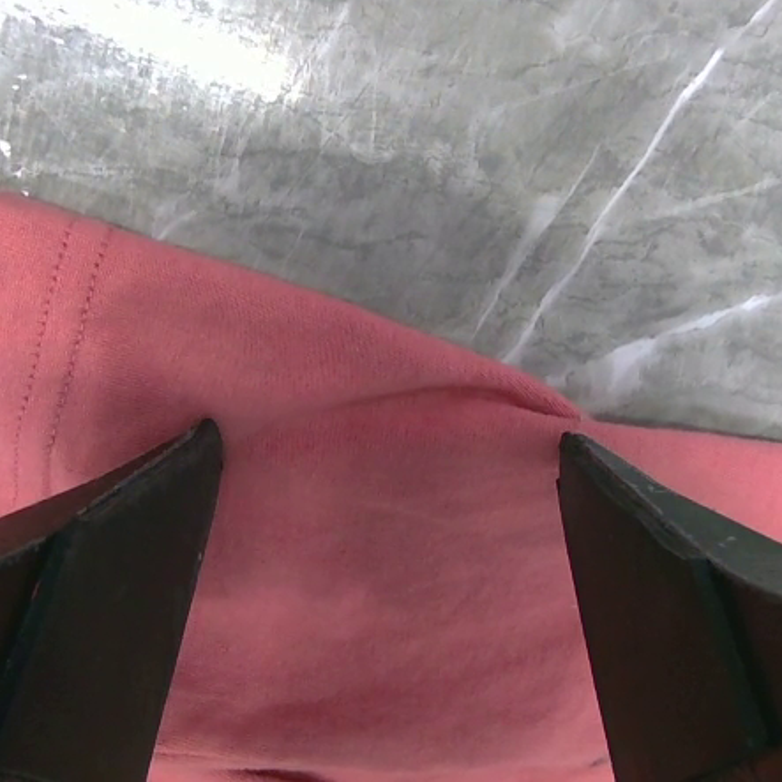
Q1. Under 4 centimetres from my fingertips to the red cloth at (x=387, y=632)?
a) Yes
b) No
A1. b) No

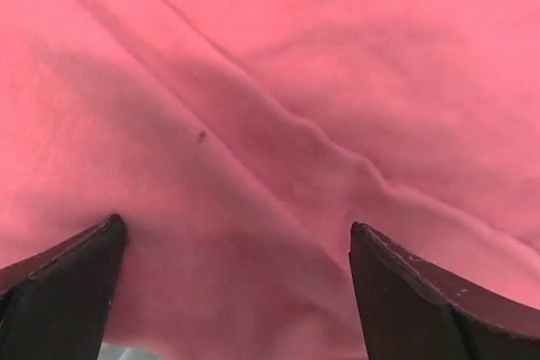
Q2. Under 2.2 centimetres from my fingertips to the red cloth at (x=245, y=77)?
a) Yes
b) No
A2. b) No

